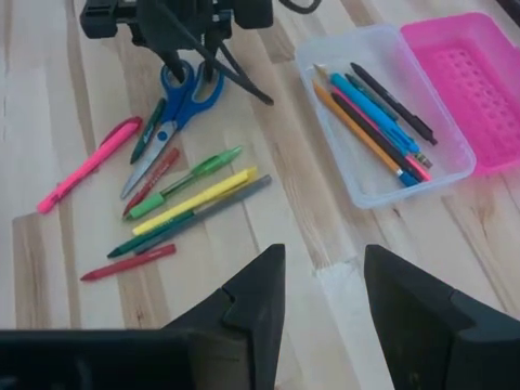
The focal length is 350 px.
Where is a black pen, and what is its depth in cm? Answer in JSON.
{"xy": [419, 126], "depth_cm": 39.4}
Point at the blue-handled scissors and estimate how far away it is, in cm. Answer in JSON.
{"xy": [186, 103], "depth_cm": 40.2}
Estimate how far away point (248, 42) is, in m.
0.46
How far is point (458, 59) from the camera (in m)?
0.46
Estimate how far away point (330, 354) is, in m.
0.31
